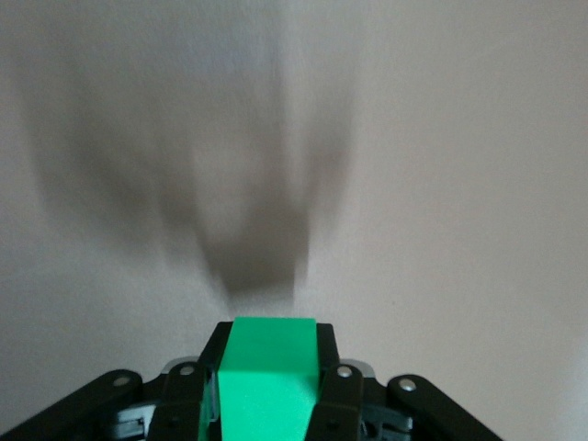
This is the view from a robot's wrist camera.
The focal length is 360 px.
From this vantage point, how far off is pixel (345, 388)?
Around 4 inches.
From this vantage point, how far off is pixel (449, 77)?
Around 6 inches.
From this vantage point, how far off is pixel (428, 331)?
Around 8 inches.
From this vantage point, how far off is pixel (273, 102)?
Around 6 inches.
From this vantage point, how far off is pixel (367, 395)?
Around 4 inches.
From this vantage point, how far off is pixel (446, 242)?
Around 8 inches.
